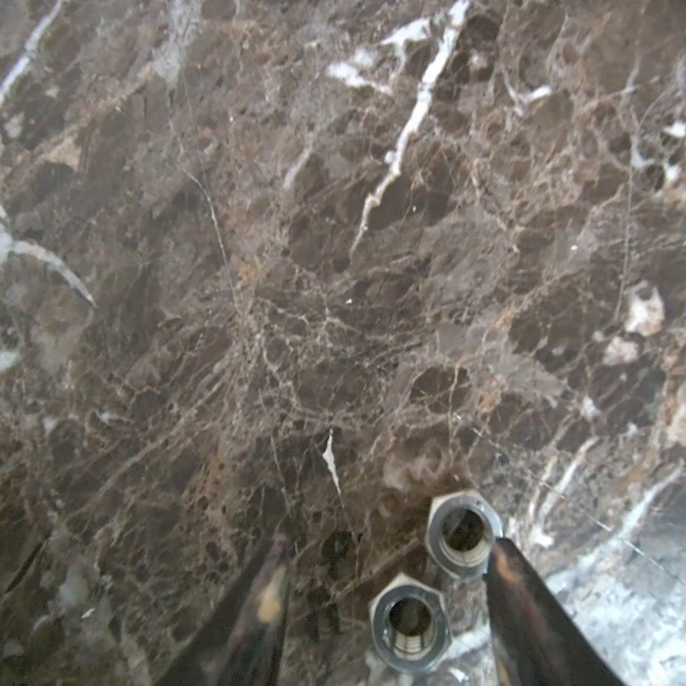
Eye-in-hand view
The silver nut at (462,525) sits 31 mm from the gripper's fingertips.
